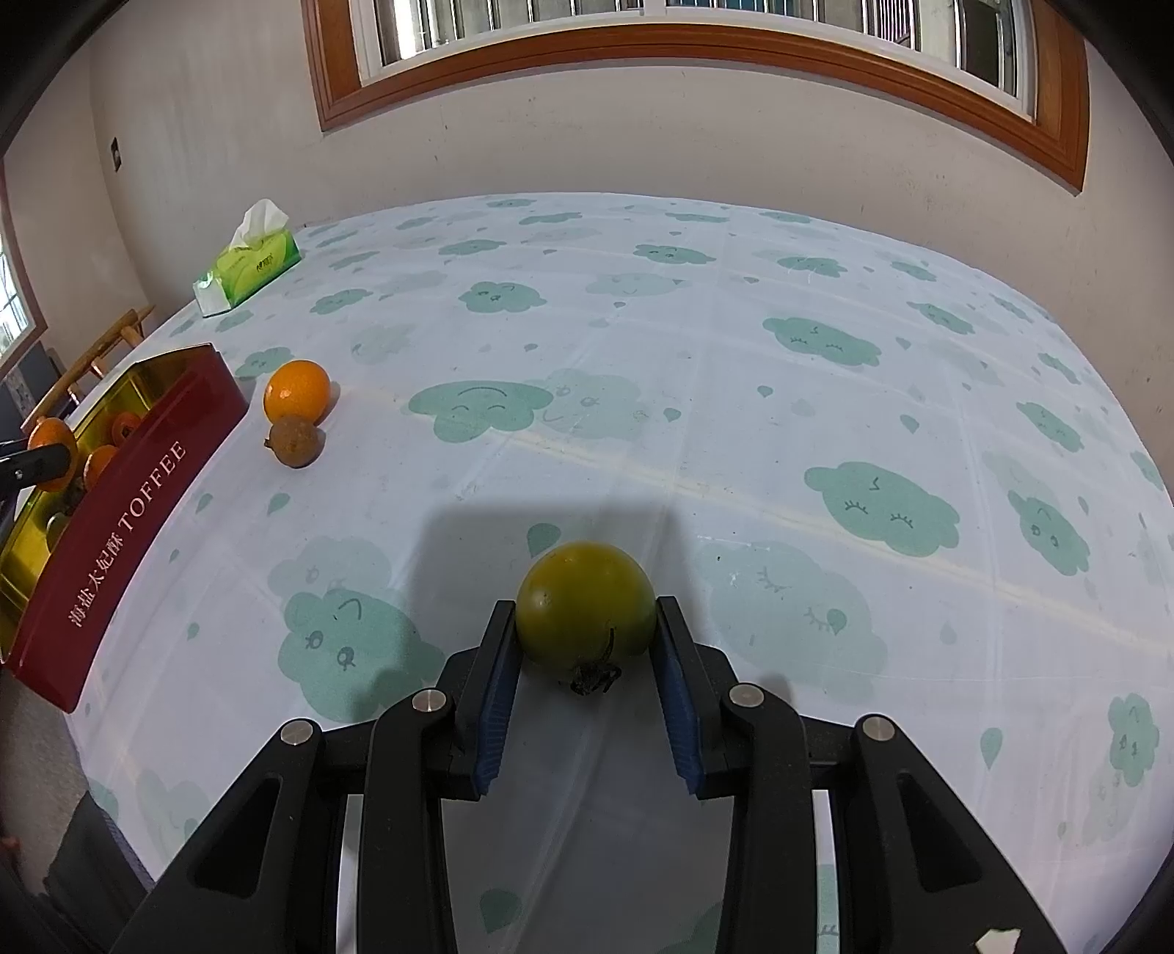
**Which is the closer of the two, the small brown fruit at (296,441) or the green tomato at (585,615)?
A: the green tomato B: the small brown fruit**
A

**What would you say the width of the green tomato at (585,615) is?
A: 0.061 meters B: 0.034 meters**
B

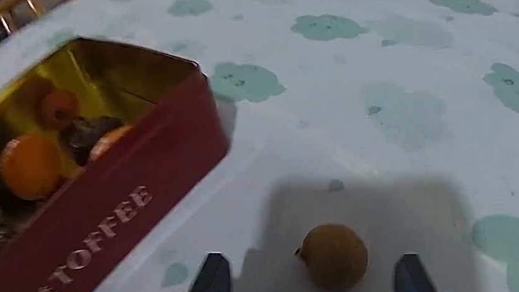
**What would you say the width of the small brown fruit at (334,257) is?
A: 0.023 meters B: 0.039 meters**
A

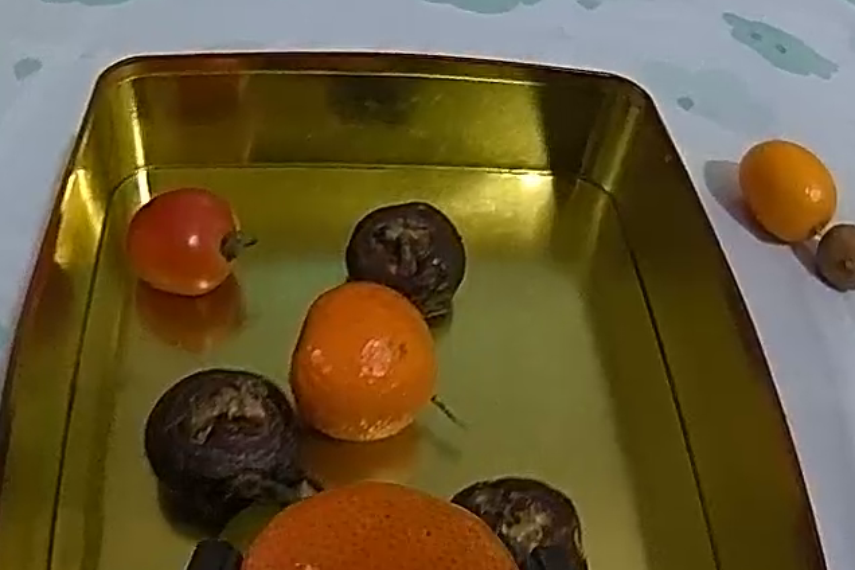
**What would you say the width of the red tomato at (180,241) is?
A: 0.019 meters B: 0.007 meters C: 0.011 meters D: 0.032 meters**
D

